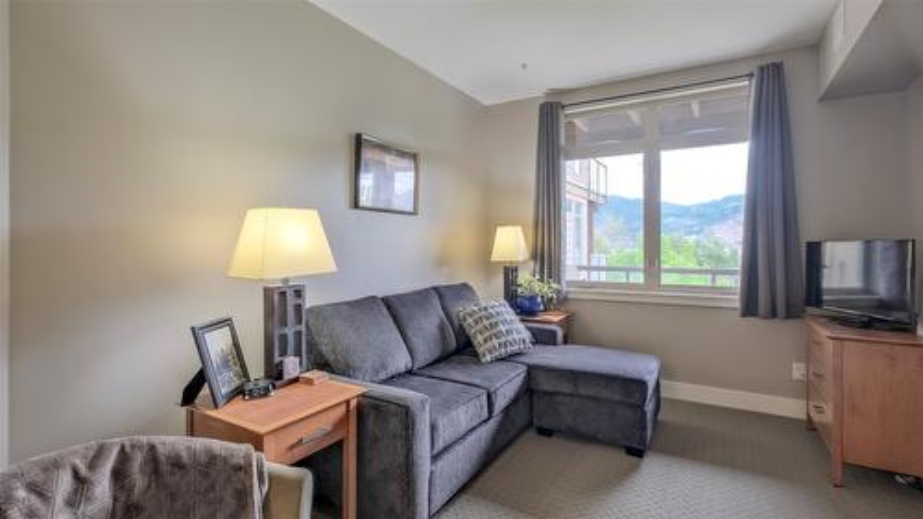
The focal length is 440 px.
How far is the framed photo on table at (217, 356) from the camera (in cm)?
164.5
